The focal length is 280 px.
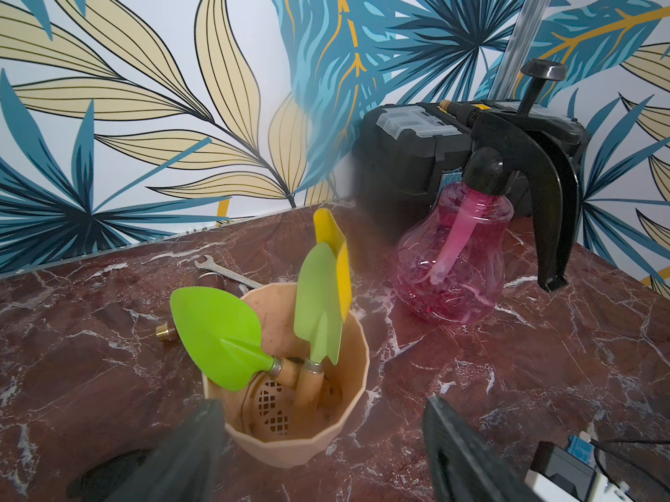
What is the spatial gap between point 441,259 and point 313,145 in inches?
13.31

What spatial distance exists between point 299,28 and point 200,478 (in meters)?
0.53

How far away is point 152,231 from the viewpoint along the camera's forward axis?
50.1 cm

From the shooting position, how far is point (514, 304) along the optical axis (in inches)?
18.32

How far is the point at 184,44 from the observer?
1.244ft

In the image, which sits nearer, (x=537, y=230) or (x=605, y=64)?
(x=537, y=230)

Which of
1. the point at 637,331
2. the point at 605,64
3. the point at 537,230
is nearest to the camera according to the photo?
the point at 537,230

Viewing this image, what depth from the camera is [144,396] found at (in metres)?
0.31

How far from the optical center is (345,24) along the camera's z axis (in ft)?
1.53

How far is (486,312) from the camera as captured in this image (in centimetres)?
41.3

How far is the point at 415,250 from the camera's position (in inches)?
15.26

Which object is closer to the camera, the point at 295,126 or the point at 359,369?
the point at 359,369

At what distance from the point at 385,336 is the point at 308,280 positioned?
185 millimetres

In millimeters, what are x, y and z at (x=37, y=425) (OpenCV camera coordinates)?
(-309, 169, 276)

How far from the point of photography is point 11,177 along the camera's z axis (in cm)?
36.5

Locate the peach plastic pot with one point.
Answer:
(298, 450)

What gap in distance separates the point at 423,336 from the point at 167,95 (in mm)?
494

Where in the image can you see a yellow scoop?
(333, 244)

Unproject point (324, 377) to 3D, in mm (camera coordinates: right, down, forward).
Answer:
(-11, 123, 290)
